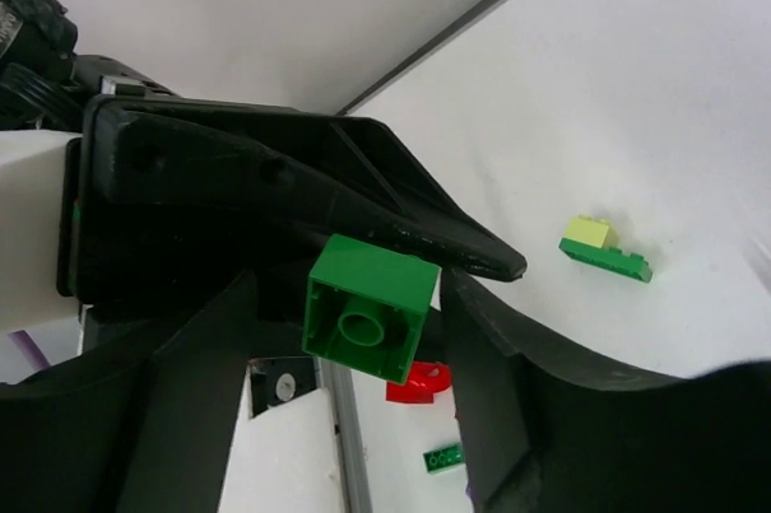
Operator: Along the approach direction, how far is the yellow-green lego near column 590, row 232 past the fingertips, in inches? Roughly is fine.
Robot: 6 inches.
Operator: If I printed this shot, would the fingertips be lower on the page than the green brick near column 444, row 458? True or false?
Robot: False.
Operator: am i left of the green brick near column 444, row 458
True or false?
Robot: True.
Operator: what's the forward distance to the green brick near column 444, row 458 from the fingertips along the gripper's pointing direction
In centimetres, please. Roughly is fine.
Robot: 3 centimetres.
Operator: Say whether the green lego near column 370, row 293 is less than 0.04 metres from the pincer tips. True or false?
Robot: True.
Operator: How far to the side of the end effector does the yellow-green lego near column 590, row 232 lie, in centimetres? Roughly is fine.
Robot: Right 18 centimetres.
